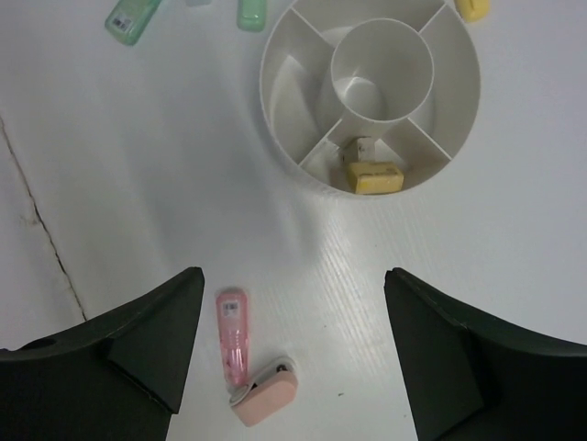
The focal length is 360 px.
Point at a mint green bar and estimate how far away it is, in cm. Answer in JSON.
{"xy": [255, 22], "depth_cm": 31.2}
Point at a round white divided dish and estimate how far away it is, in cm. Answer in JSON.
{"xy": [383, 71], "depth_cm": 27.6}
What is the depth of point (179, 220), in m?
0.321
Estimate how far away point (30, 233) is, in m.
0.312
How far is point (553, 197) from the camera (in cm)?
33.8
